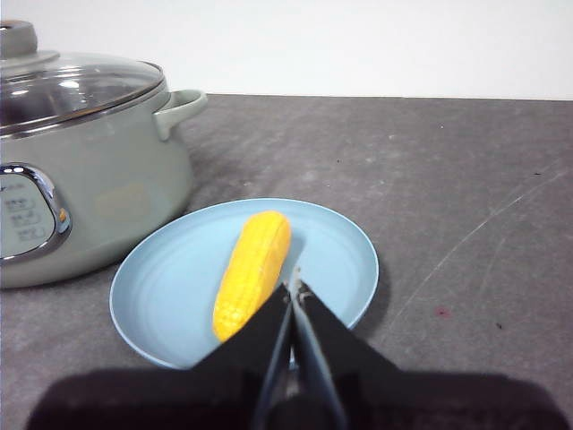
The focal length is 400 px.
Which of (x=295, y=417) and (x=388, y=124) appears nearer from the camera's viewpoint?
(x=295, y=417)

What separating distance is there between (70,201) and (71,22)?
762 millimetres

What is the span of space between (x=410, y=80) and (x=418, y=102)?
0.155 feet

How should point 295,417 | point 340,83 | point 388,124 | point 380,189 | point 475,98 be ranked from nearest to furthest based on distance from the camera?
point 295,417 → point 380,189 → point 388,124 → point 475,98 → point 340,83

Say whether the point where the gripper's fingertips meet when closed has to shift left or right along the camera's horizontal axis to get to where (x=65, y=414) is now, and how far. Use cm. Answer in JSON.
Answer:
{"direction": "left", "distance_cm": 2.9}

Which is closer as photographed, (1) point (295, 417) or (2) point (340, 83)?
(1) point (295, 417)

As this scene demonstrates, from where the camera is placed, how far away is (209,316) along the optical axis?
0.965 feet

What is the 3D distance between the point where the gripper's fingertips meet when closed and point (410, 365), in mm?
158

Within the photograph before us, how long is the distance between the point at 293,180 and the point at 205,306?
22.4cm

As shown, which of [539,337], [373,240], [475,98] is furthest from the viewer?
[475,98]

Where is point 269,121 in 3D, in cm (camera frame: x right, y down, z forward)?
(-4.0, -15.6, 68.0)

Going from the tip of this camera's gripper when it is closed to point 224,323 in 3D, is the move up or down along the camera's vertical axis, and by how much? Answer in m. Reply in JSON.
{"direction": "down", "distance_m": 0.044}

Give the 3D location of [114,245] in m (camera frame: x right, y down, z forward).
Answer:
(-0.147, 0.026, 0.332)

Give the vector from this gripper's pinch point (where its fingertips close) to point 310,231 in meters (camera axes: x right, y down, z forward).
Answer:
(0.015, -0.009, 0.241)

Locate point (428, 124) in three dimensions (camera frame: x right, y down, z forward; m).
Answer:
(0.203, -0.134, 0.610)

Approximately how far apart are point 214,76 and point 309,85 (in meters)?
0.20

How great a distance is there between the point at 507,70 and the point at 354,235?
50.8cm

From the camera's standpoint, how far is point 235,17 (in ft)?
2.50

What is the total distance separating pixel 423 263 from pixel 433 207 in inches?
3.73

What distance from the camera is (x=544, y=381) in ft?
0.79

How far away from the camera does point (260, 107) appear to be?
29.55 inches

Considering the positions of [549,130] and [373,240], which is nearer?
[373,240]

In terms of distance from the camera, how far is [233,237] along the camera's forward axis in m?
0.38

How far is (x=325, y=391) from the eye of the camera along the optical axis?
3.14 inches

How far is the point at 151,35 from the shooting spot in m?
0.83

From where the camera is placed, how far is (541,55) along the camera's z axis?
0.64m

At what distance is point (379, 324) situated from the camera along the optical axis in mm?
285
